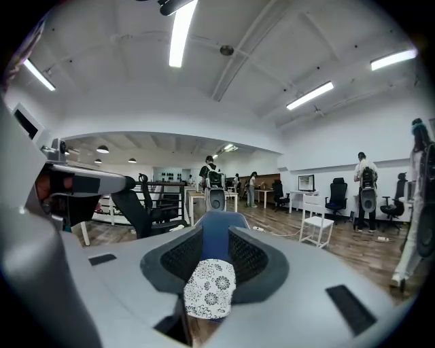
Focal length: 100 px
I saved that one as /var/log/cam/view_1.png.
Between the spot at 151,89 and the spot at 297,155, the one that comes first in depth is the spot at 151,89.
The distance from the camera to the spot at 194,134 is 222 centimetres.
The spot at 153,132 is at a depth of 195 centimetres.
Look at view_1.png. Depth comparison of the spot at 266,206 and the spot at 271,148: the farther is the spot at 266,206.
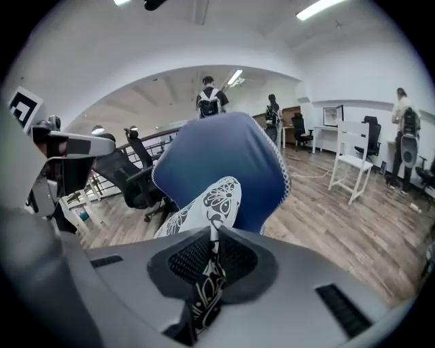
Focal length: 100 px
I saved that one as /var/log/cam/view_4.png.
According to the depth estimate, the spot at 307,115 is 226 centimetres from the camera.
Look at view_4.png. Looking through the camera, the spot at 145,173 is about 57 centimetres away.
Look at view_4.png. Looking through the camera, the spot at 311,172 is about 135 centimetres away.
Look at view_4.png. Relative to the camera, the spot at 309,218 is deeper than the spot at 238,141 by 45 centimetres.
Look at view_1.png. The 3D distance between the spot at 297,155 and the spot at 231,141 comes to 240 centimetres.
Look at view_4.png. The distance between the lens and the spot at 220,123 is 27 centimetres.
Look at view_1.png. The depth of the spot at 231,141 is 257 centimetres.
